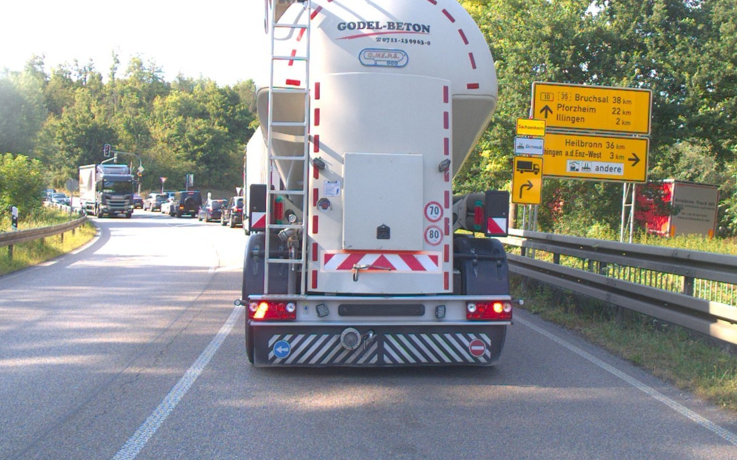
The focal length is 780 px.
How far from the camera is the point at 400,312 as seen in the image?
716 centimetres

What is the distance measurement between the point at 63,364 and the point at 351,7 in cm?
427

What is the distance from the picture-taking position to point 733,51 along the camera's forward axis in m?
23.4

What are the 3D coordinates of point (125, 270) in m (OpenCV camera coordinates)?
(-5.75, 0.91, 18.74)

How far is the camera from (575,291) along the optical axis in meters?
11.6

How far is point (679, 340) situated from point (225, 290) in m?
8.26

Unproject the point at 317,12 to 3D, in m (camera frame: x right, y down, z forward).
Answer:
(-0.48, -1.99, 7.49)

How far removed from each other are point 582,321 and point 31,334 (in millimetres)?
6883

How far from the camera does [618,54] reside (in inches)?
927

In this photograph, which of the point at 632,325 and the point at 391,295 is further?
the point at 632,325

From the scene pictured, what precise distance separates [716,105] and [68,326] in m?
19.8

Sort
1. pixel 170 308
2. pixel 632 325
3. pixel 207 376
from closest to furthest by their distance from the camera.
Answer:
pixel 207 376 < pixel 632 325 < pixel 170 308

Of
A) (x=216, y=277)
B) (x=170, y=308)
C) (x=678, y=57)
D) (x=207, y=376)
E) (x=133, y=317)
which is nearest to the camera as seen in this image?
(x=207, y=376)

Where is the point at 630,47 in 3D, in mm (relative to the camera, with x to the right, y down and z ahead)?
(8528, -5673, 25194)

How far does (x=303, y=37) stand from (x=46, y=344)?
4321 mm

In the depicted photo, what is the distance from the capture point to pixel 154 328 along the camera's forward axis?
32.2 ft

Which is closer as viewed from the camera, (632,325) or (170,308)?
(632,325)

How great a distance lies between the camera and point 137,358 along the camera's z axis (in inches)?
312

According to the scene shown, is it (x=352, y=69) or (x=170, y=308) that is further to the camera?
(x=170, y=308)

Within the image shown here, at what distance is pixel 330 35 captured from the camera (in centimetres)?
739

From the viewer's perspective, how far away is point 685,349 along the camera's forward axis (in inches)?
315

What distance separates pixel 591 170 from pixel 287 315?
12.3 metres

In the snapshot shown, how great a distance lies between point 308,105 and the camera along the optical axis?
7365mm
